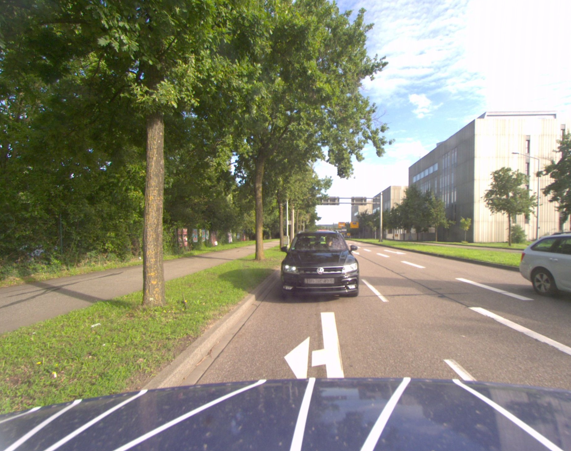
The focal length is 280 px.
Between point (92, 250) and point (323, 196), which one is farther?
point (323, 196)

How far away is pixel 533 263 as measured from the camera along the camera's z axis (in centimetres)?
611

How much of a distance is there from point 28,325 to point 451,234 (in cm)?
6765

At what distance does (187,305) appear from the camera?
6.23m

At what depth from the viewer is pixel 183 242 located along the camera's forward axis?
18.9 meters

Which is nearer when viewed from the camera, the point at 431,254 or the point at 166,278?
the point at 166,278

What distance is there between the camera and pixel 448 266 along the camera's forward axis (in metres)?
12.7

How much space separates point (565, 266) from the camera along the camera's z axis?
520 cm

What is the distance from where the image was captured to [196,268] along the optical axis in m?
13.0

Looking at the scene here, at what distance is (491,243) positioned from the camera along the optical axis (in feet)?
129

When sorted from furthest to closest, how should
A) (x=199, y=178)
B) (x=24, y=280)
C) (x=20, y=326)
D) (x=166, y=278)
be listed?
(x=199, y=178) → (x=166, y=278) → (x=24, y=280) → (x=20, y=326)

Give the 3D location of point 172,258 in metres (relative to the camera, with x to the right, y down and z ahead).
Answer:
(-5.93, 1.82, 15.66)

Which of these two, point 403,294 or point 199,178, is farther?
point 199,178

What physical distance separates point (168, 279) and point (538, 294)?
34.6ft

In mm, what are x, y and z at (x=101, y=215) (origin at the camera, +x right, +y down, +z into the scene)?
(-6615, -346, 10996)

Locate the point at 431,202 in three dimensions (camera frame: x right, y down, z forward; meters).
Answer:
(28.55, -4.50, 52.03)

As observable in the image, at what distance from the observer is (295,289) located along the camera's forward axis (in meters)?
5.94

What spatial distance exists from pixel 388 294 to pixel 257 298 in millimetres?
3505

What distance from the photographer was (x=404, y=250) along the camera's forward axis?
23258 millimetres

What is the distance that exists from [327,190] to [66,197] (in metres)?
26.0

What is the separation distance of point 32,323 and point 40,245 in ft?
19.1

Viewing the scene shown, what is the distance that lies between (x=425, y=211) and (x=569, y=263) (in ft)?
198

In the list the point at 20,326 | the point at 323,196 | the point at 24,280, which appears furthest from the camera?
the point at 323,196
